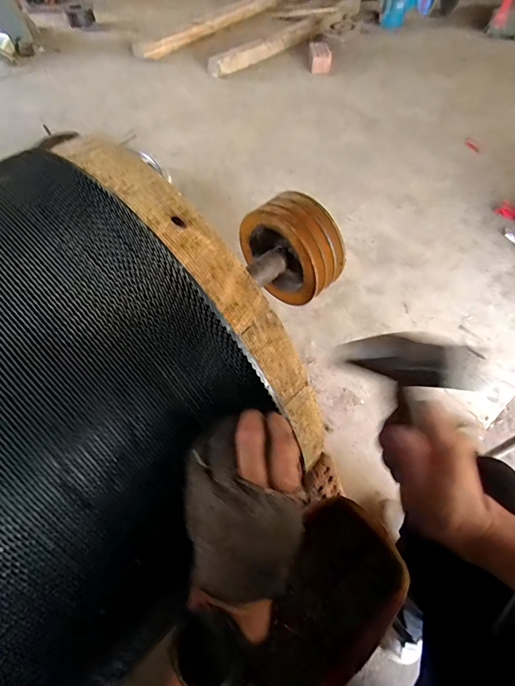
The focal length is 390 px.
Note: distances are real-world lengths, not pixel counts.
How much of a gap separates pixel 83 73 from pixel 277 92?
113.5 centimetres

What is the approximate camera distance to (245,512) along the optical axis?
10.01 inches

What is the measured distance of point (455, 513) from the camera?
0.321 metres

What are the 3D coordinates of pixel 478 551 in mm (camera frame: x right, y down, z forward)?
(186, 176, 325)

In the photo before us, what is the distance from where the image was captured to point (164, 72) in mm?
2104

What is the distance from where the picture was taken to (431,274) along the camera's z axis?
1.292 metres

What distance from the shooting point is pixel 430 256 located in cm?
130.4

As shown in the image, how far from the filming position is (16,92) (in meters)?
2.078

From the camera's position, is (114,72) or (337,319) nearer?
(337,319)

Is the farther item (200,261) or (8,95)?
(8,95)

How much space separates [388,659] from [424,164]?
1.658 metres

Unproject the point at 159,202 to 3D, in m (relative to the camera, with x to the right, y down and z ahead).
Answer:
(-0.093, -0.133, 0.367)

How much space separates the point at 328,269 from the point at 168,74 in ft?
6.628

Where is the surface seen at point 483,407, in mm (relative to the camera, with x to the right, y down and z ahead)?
(577, 164, 985)

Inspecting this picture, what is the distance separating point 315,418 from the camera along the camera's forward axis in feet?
1.438

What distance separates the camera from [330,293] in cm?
116.0

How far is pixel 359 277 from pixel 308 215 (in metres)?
0.630

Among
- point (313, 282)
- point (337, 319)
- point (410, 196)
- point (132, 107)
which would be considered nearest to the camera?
point (313, 282)

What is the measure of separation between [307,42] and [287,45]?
12.3 centimetres

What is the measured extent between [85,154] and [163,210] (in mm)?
118

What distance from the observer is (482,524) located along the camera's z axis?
32.6 cm

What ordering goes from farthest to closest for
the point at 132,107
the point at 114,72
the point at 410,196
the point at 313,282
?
the point at 114,72, the point at 132,107, the point at 410,196, the point at 313,282

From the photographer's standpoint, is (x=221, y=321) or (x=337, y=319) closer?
(x=221, y=321)
